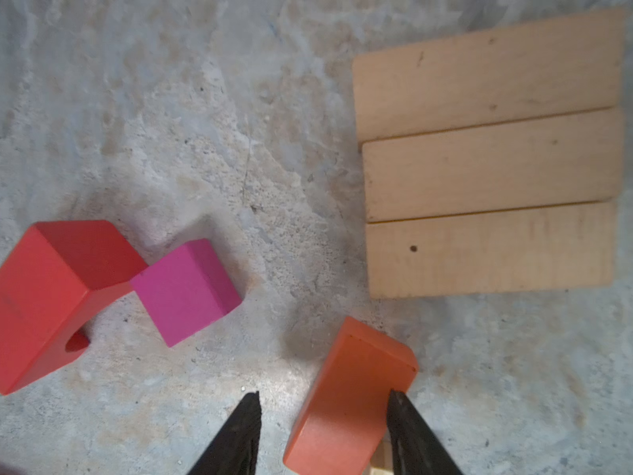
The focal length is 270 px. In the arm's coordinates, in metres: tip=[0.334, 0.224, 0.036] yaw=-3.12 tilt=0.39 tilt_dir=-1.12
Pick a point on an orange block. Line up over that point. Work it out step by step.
Orange block: at (372, 365)
Spot straight below the gripper: (323, 397)
Gap right in the image ≈ 0.017 m
Gap up in the image ≈ 0.013 m
Image right, in the arm's axes = (cos(yaw), sin(yaw)) = (cos(-3.12), sin(-3.12)) = (-1.000, -0.022)
Image up, in the arm's axes = (-sin(yaw), cos(yaw)) = (0.022, -1.000)
Move = gap right · image right + gap up · image up = 0.017 · (-1.000, -0.022) + 0.013 · (0.022, -1.000) = (-0.017, -0.013) m
Goal = tip + move = (0.334, 0.224) + (-0.017, -0.013) = (0.317, 0.211) m
Distance to move = √((-0.017)² + (-0.013)²) = 0.021 m
Already lined up (within 0.02 m)? 0.021 ≥ 0.02, so no
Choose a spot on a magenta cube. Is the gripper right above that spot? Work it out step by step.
Magenta cube: at (184, 289)
Spot straight below the gripper: (323, 397)
Gap right in the image ≈ -0.052 m
Gap up in the image ≈ 0.037 m
Image right, in the arm's axes = (cos(yaw), sin(yaw)) = (cos(-3.12), sin(-3.12)) = (-1.000, -0.022)
Image up, in the arm's axes = (-sin(yaw), cos(yaw)) = (0.022, -1.000)
Move = gap right · image right + gap up · image up = -0.052 · (-1.000, -0.022) + 0.037 · (0.022, -1.000) = (0.053, -0.036) m
Goal = tip + move = (0.334, 0.224) + (0.053, -0.036) = (0.387, 0.188) m
Distance to move = √(0.053² + (-0.036)²) = 0.064 m
Lined up (within 0.02 m)? 0.064 ≥ 0.02, so no
